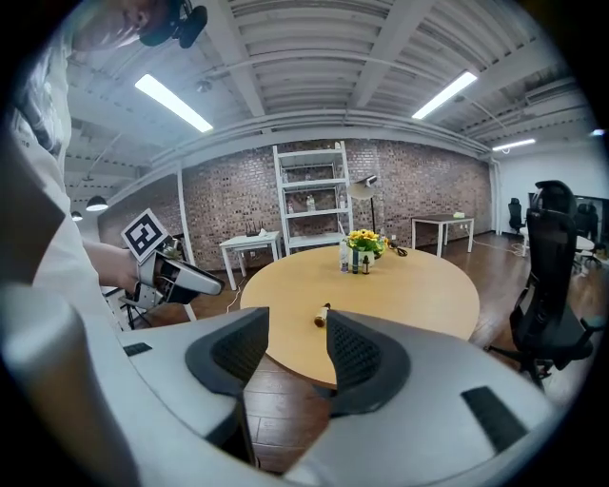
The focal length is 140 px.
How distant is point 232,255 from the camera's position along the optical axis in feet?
9.186

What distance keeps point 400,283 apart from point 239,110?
3215mm

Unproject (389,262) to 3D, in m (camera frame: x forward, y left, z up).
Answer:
(0.669, -0.454, -0.127)

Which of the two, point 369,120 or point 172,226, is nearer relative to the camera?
point 369,120

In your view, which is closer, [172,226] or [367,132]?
[367,132]

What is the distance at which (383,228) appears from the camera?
8.809ft

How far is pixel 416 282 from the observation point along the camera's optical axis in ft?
1.464

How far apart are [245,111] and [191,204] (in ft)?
6.996

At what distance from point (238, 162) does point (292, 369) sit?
3092 mm

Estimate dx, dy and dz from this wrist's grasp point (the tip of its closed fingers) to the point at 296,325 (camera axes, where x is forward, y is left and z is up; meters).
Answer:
(0.252, 0.008, -0.187)

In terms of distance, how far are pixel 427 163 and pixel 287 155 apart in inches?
126.72

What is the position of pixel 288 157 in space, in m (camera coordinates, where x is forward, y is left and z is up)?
(1.915, 0.187, 1.174)

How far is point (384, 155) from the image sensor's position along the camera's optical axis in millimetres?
2456

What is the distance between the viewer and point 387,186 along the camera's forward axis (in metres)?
2.556

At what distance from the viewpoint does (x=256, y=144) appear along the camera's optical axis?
2.395 meters

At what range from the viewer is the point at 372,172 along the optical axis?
2.515 metres

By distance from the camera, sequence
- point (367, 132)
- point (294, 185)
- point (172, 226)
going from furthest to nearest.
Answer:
point (172, 226)
point (367, 132)
point (294, 185)

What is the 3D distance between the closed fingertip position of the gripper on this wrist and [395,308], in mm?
404

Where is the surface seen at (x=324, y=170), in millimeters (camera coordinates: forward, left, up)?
(2496, -412, 1254)

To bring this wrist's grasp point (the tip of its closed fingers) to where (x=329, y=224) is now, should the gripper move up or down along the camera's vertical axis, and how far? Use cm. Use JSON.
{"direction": "up", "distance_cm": 30.7}

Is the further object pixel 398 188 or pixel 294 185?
pixel 398 188

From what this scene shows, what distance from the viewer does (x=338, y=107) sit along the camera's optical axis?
2087 millimetres

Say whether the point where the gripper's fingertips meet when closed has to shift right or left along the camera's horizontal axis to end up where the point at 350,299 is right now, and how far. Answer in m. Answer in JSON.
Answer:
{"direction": "right", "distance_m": 0.170}

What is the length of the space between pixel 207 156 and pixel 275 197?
171.9 centimetres

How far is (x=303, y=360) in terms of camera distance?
24.7 cm

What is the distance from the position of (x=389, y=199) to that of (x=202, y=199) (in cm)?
384.8

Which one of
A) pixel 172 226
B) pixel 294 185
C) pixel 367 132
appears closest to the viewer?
pixel 294 185
